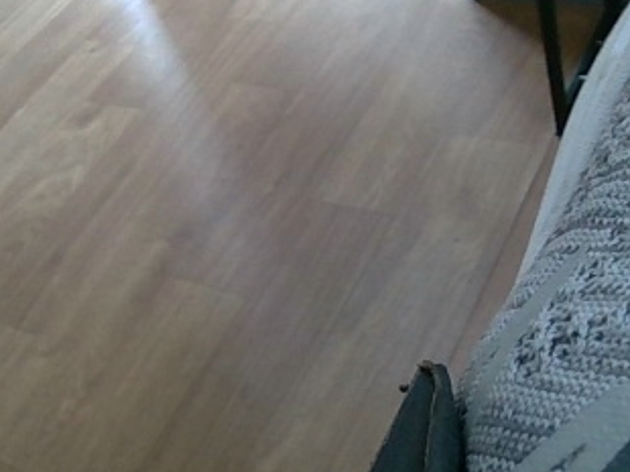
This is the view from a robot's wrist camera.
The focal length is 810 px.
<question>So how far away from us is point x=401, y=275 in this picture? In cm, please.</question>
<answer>80.6 cm.</answer>
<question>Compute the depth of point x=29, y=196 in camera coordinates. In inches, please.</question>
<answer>43.6 in.</answer>
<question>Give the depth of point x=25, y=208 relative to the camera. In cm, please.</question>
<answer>109.0 cm.</answer>
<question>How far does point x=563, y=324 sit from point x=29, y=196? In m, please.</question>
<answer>1.101 m.</answer>
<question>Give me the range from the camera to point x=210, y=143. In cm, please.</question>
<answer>105.0 cm.</answer>
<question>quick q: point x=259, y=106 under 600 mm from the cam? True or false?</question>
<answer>False.</answer>
